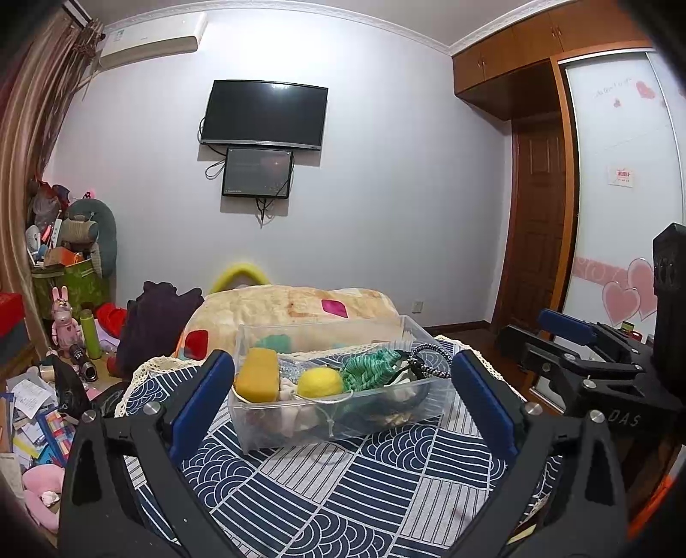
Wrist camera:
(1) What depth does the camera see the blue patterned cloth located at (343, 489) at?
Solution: 18.6 centimeters
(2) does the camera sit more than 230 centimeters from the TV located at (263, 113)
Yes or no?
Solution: no
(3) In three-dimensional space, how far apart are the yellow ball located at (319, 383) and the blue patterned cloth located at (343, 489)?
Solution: 11.0 centimeters
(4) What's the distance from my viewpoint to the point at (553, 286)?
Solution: 153.9 centimeters
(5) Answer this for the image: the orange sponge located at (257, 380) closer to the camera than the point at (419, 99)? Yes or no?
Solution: yes
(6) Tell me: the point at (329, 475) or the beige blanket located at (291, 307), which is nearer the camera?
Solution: the point at (329, 475)
